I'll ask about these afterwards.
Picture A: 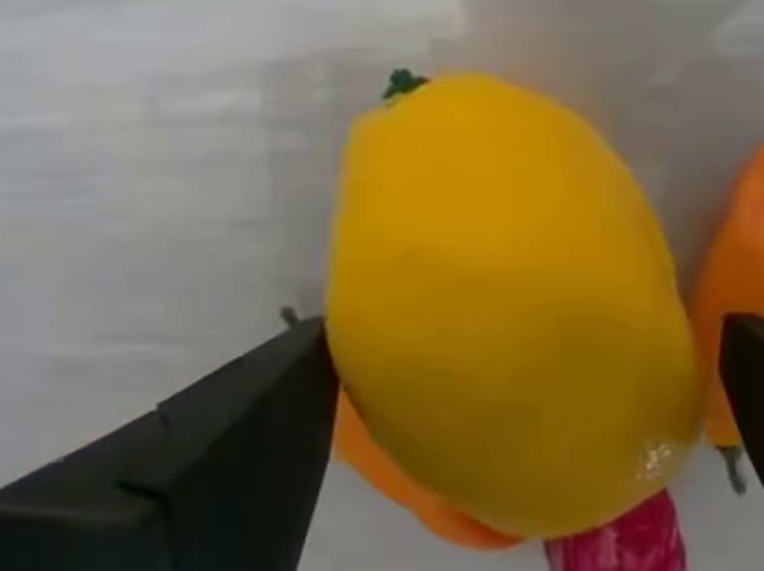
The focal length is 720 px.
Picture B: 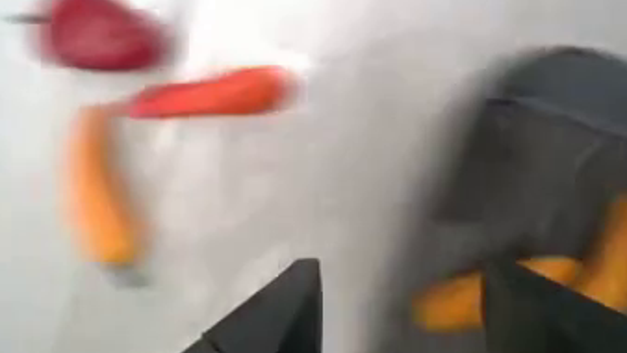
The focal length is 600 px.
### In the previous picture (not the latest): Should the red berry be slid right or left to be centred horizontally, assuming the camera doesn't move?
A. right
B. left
B

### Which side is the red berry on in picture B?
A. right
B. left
B

